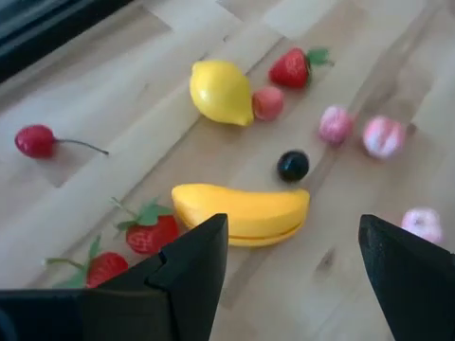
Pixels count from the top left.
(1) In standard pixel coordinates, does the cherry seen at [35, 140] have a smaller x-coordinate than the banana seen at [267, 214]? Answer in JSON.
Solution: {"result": "yes"}
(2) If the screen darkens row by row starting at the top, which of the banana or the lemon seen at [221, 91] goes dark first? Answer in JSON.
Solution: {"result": "the lemon"}
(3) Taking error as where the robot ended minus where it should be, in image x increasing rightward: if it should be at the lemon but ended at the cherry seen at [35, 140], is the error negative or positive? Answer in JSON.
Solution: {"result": "negative"}
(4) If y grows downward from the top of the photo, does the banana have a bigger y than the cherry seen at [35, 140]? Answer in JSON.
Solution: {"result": "yes"}
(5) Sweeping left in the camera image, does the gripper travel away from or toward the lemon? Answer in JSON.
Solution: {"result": "toward"}
